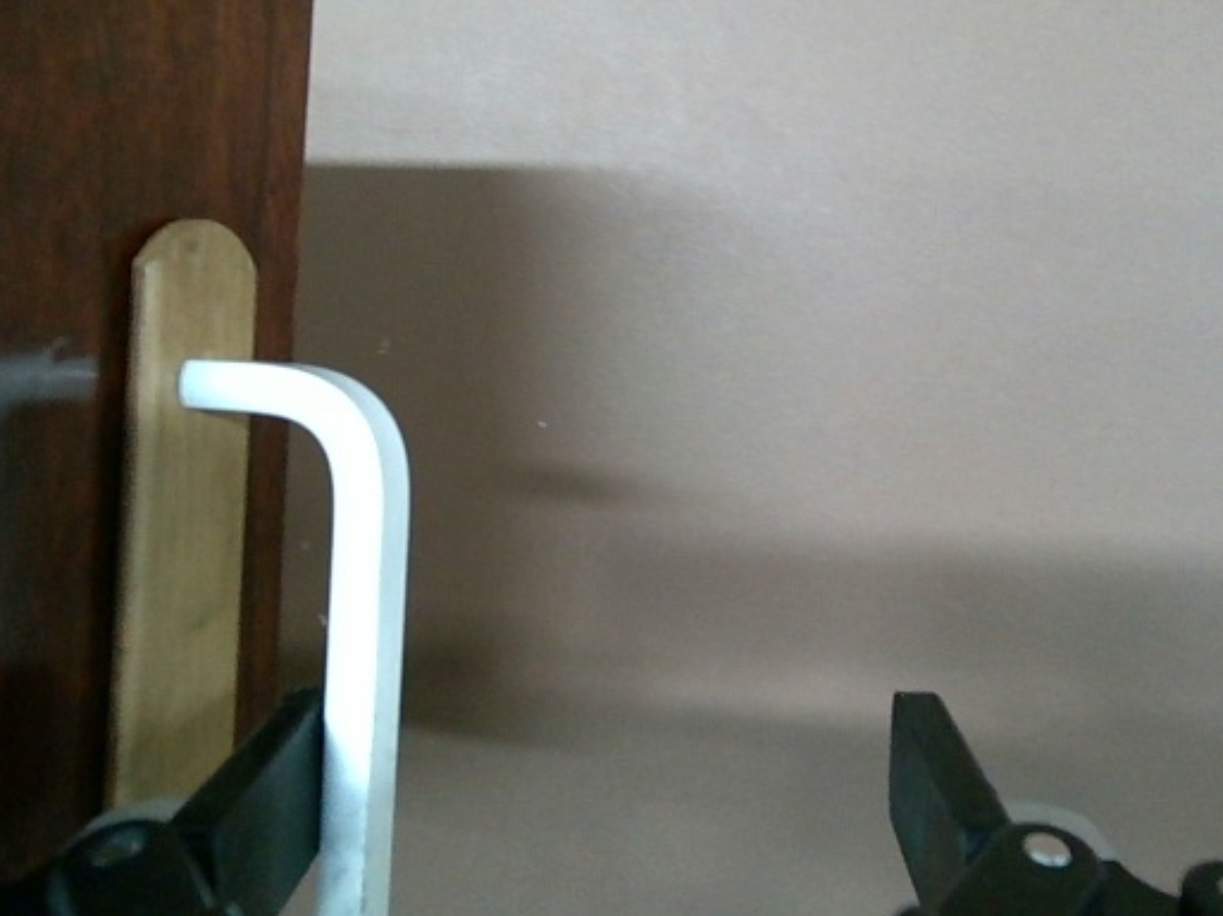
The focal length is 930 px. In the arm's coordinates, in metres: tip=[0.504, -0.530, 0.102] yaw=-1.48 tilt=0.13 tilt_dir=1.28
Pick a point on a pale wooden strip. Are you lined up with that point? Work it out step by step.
Pale wooden strip: pixel (184, 494)
Spot straight below the gripper: (691, 556)
Gap right in the picture ≈ -0.065 m
Gap up in the picture ≈ 0.043 m
Picture right, in the arm's axes = (cos(yaw), sin(yaw)) = (cos(-1.48), sin(-1.48)) = (0.091, -0.996)
Picture up, in the arm's axes = (-sin(yaw), cos(yaw)) = (0.996, 0.091)
Move = gap right · picture right + gap up · picture up = -0.065 · (0.091, -0.996) + 0.043 · (0.996, 0.091) = (0.037, 0.069) m
New position = tip + move = (0.504, -0.530) + (0.037, 0.069) = (0.541, -0.461) m
Distance to move = √(0.037² + 0.069²) = 0.078 m
Lined up (within 0.02 m)? 0.078 ≥ 0.02, so no
